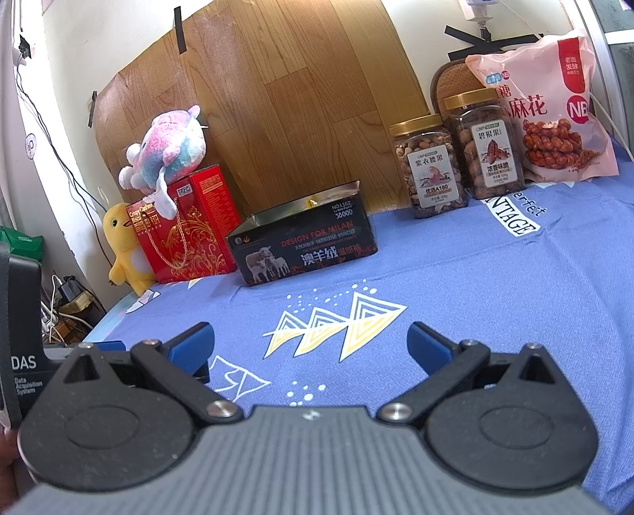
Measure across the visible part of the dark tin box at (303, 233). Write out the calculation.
Real size ≈ 20.2 cm
Edge pixels: (232, 254), (367, 216)
Apparent size = √((367 - 232)² + (254 - 216)²) = 140 px
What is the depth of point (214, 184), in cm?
53.8
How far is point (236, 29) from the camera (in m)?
0.445
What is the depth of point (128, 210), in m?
0.550
